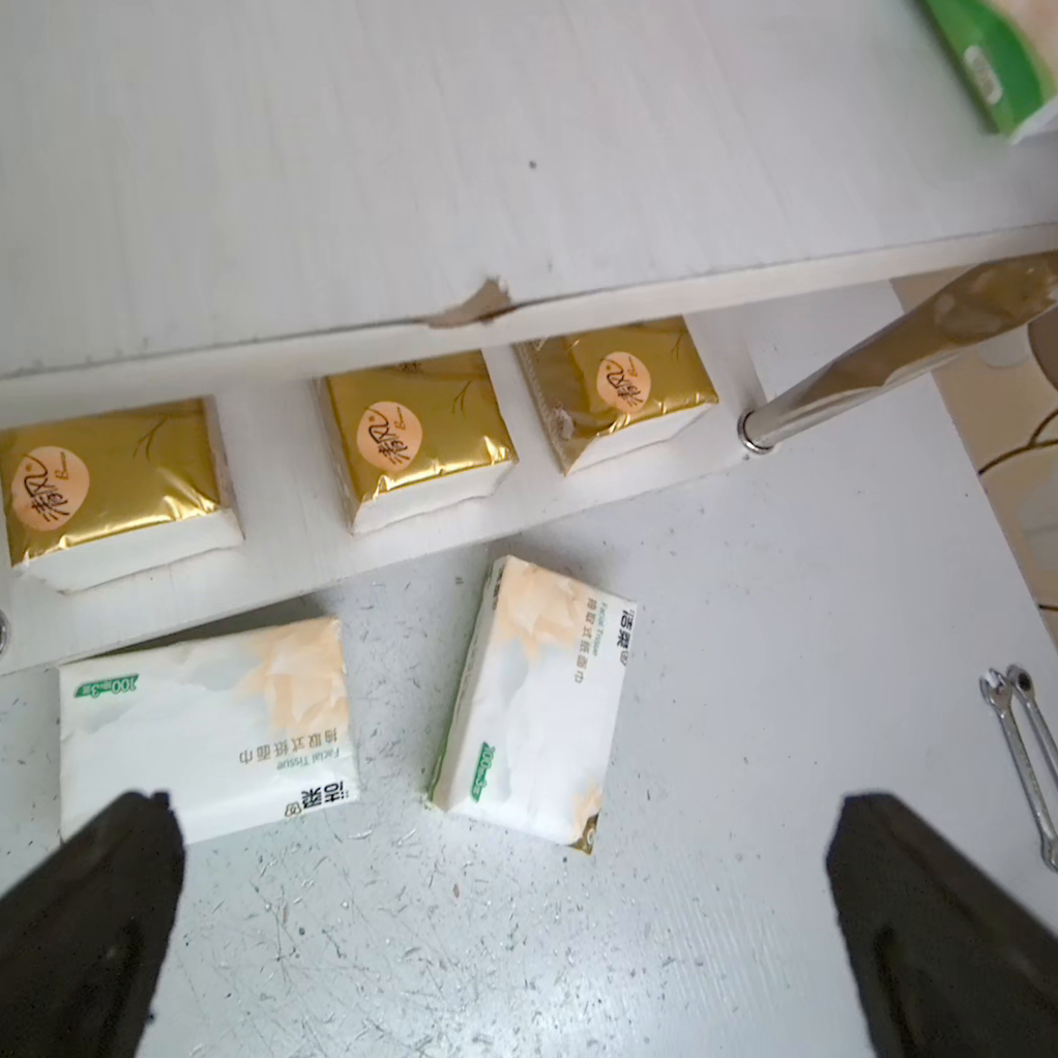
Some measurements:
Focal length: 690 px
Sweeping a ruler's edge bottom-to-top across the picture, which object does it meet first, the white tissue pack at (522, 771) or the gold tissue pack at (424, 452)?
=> the white tissue pack
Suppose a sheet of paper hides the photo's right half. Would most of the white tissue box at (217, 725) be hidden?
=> no
